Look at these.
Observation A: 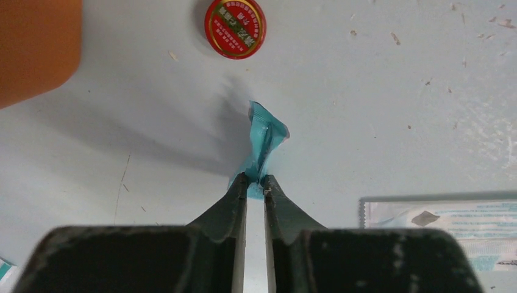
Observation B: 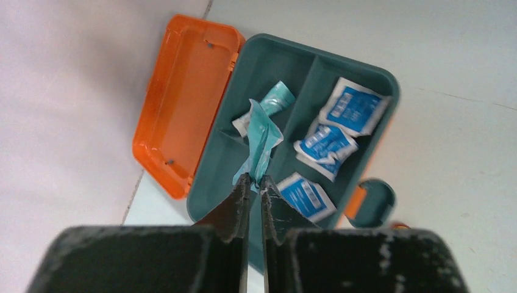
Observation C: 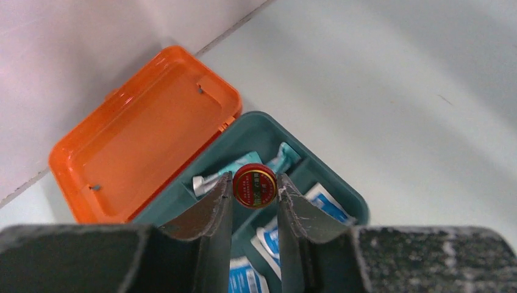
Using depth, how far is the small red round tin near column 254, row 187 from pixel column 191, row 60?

0.251 meters

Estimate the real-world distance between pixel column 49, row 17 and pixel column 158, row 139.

0.162 meters

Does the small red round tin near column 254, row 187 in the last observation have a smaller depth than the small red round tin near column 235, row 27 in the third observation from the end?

No

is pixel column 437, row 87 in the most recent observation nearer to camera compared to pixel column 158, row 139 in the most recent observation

No

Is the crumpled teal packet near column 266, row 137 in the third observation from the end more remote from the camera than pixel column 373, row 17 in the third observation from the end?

Yes

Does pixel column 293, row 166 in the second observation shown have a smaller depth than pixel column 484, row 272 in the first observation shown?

No

